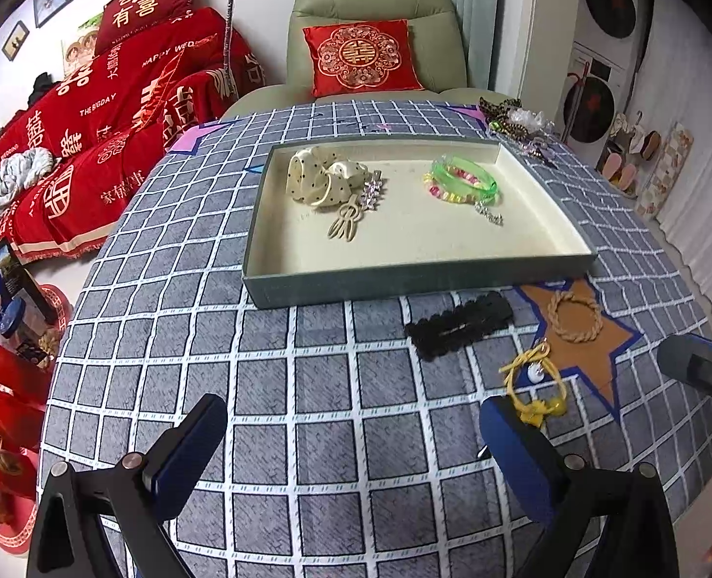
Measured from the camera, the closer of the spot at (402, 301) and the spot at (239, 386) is the spot at (239, 386).
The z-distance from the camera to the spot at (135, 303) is 21.9 cm.
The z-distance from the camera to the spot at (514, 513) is 12.0 cm.
